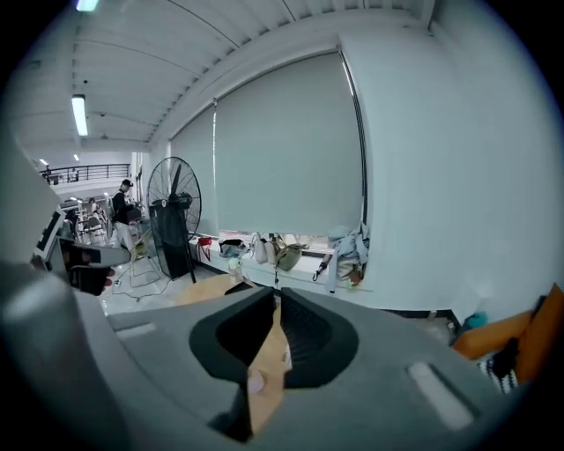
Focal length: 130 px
Q1. Is the spot at pixel (217, 223) nearer than 300 centimetres to the camera or not?
A1. yes

Q2. Estimate how far the spot at pixel (308, 235) lies from the spot at pixel (402, 258) in the physical scene. No need to be exact. Spell it out.
A2. eighty centimetres

Q3. Please report the distance between the lens and the spot at pixel (331, 225). No need to be exact. Spell it out.
A3. one hundred fifteen centimetres

Q4. What's the distance to the spot at pixel (308, 235) from the camera position? No need to be exact. Spell it out.
A4. one hundred twenty-six centimetres

Q5. If I'm looking through this camera, how far away is the spot at pixel (210, 144)? No need to be exact. Spell it out.
A5. one hundred fifty-seven centimetres

Q6. Is the separation between the spot at pixel (279, 132) and the camera under 66 centimetres?
A6. no

